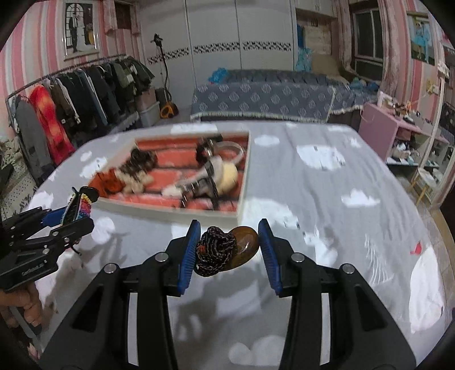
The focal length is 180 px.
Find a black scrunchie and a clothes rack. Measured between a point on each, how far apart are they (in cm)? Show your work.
Black scrunchie: at (215, 247), depth ≈ 10.1 cm
Clothes rack: at (119, 55), depth ≈ 169.5 cm
Difference in the image plane ≈ 243.1 cm
Depth difference = 169.5 − 10.1 = 159.4 cm
Total distance = √(difference in the image plane² + depth difference²) = √(243.1² + 159.4²) = 290.7 cm
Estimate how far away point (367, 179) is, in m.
0.26
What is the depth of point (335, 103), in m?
1.28
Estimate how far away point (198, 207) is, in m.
0.26
